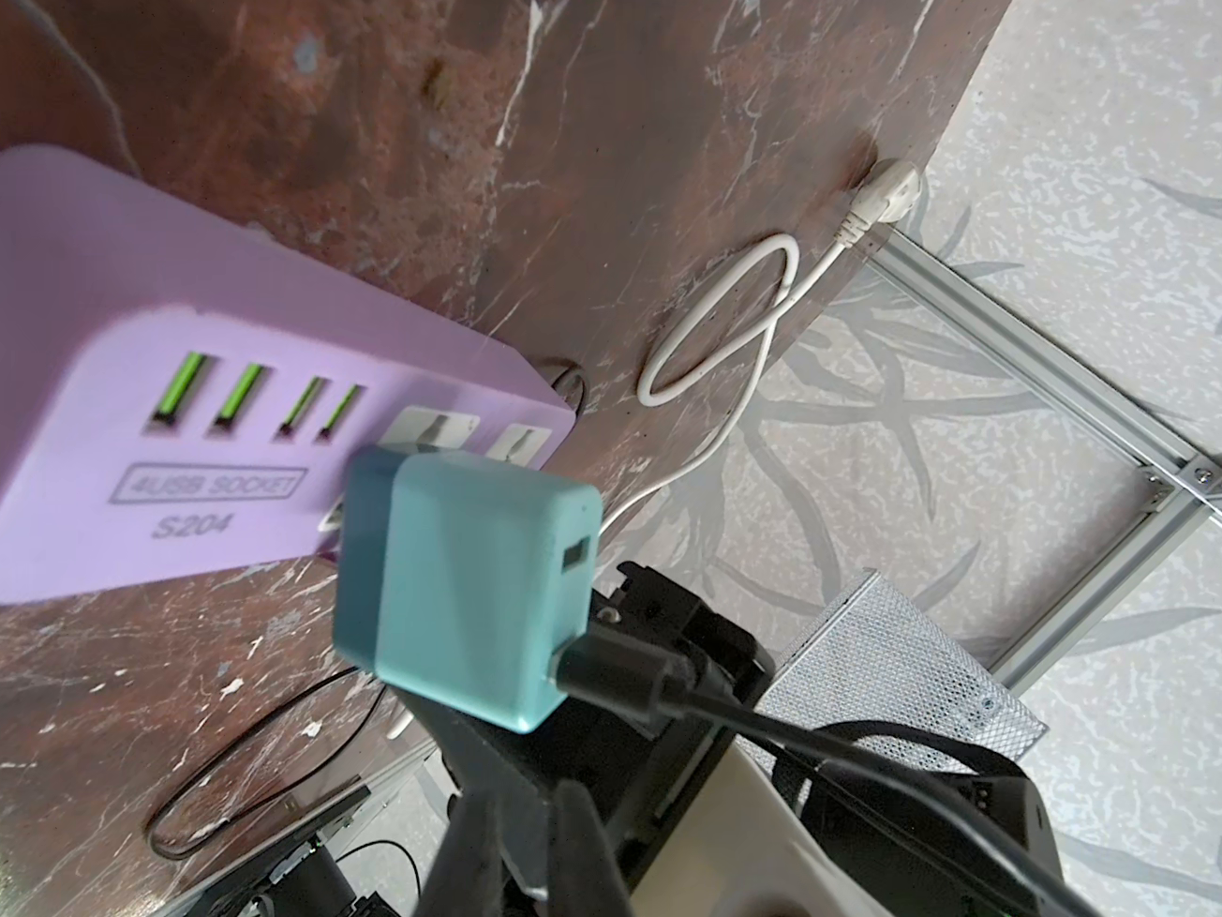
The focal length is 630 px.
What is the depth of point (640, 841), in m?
0.162
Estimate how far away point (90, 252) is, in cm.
7.1
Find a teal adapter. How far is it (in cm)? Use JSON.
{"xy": [466, 563], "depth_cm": 12.0}
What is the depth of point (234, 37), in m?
0.088
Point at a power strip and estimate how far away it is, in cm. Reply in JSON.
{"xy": [135, 386], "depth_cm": 7.6}
